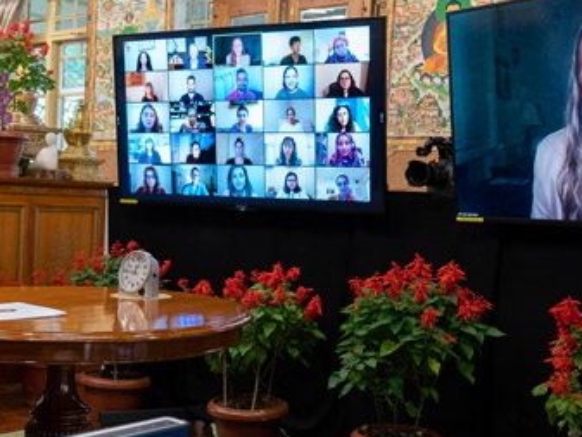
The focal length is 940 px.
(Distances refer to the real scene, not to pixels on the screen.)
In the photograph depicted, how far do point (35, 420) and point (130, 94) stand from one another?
2296mm

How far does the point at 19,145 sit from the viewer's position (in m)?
4.44

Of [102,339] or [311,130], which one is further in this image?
[311,130]

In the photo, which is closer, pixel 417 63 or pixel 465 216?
pixel 465 216

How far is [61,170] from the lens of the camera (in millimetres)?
4906

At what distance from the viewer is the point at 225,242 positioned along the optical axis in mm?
4482

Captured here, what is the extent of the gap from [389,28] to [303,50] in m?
1.07

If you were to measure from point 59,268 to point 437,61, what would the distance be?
2141 millimetres

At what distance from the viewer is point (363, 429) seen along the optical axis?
3.46 metres

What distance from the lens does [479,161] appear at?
352 centimetres

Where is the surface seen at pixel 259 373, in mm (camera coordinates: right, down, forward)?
(-131, 651, 3905)

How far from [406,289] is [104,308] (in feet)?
4.28

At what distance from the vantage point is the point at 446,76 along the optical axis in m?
4.72

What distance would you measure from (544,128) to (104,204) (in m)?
2.45

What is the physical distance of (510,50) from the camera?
3.38 meters

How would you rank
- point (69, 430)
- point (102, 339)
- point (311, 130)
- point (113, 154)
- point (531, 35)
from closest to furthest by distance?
point (102, 339), point (69, 430), point (531, 35), point (311, 130), point (113, 154)

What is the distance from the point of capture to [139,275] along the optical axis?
2.82 m

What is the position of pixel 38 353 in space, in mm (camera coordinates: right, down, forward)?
(-522, 278, 1896)

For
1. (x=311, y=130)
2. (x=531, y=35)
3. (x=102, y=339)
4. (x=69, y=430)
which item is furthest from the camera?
(x=311, y=130)

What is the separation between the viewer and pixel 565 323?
2943 millimetres

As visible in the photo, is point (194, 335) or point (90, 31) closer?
point (194, 335)

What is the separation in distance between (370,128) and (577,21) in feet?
3.11

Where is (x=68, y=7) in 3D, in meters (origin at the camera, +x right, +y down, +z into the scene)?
(-1.69, -1.60, 7.09)
